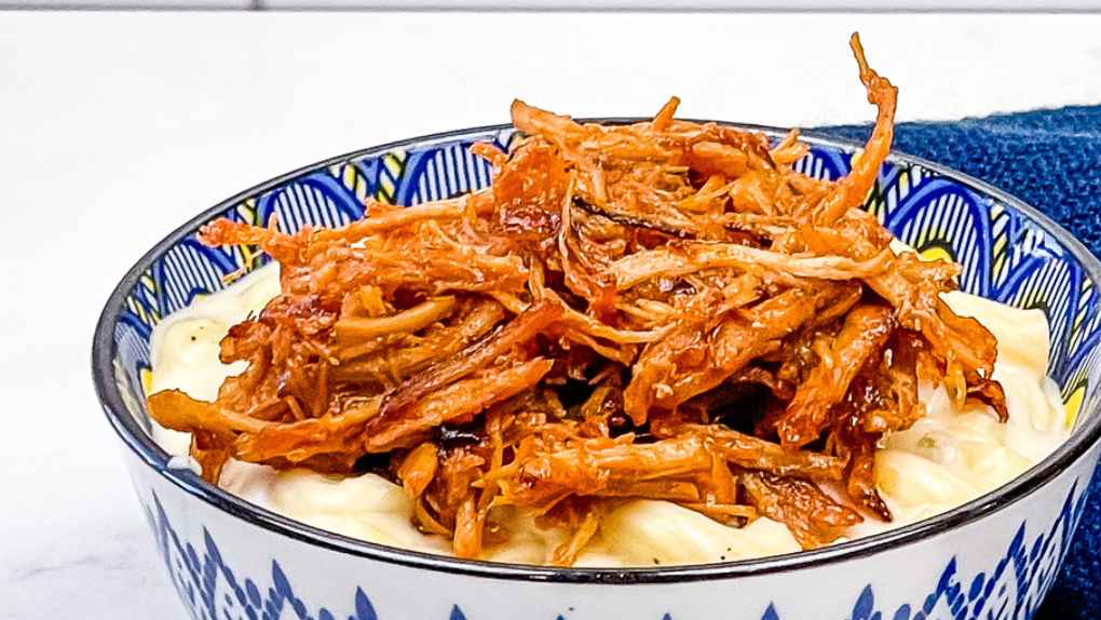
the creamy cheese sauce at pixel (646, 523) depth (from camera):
0.473 m.
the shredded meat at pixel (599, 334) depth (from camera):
0.485 m.
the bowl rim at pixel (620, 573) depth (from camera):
0.438 m.
